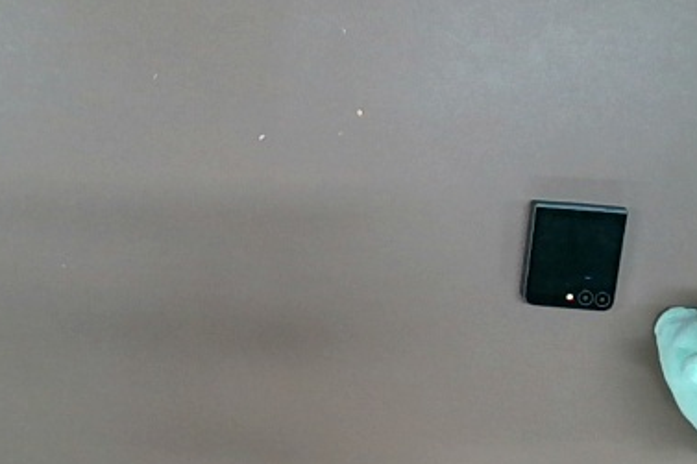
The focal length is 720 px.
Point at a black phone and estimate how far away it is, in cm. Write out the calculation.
Location: (574, 239)
Opposite edges: (568, 306), (579, 204)
Apparent size = √((579 - 568)² + (306 - 204)²) = 103 px
Real size ≈ 8.3 cm
Depth = focal length · real size / apparent size = 720 · 8.3 / 103 = 58.0 cm
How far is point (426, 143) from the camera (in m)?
0.57
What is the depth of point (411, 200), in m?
0.58
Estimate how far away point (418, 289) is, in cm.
59.2
